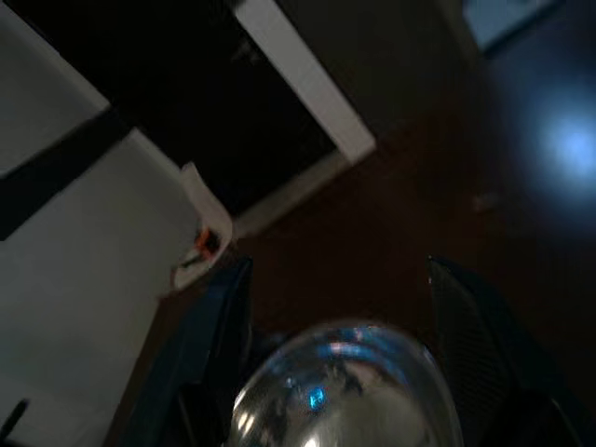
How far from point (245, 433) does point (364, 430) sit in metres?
0.100

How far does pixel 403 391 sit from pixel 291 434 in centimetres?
9.1

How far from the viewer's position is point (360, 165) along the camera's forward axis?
0.553 metres

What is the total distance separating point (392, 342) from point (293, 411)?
9.3 cm

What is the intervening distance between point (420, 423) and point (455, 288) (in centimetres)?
17.4

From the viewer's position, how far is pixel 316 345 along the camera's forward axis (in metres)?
0.310

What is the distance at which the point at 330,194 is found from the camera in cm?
55.7

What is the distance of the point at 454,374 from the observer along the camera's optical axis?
90mm

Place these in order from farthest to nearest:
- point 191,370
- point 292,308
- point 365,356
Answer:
point 292,308 > point 365,356 > point 191,370

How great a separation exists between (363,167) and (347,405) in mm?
351

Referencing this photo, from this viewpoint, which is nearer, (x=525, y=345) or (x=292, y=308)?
(x=525, y=345)

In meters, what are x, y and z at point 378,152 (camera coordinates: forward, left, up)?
(0.543, -0.115, 0.096)

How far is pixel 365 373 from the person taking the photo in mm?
268

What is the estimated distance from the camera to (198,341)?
0.074 metres

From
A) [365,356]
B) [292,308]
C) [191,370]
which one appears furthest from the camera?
[292,308]

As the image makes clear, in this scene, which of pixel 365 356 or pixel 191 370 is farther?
pixel 365 356

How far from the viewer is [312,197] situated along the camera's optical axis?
0.592m

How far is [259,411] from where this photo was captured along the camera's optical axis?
302 millimetres

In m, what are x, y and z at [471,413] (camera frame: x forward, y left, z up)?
(0.079, -0.037, -0.041)

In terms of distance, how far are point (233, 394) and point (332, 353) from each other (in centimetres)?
22.1

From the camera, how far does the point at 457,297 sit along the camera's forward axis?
8.9 centimetres

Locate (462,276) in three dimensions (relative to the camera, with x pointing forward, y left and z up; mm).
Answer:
(91, -40, -14)
